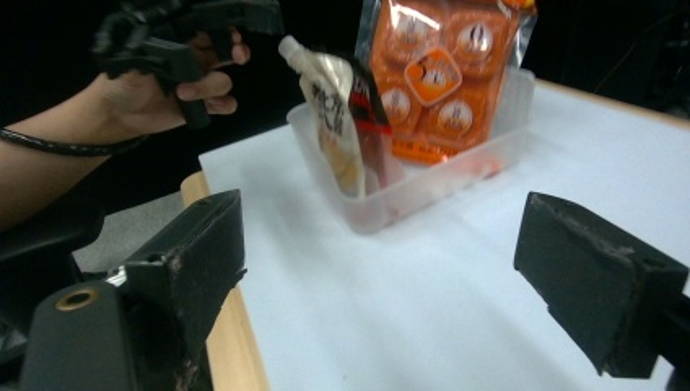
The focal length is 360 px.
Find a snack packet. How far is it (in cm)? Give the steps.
Position in the image: (336, 82)
Edge pixels: (318, 119), (376, 94)
Size in pixels = sqrt((376 - 318)^2 + (119 - 94)^2) = 63 px
True size ≈ 5.4 cm
Distance = focal length * true size / size in pixels = 360 * 5.4 / 63 = 30.9 cm
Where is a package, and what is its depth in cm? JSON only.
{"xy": [440, 46], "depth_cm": 37.5}
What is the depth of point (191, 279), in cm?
6.7
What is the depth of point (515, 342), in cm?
23.9
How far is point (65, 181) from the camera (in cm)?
37.6
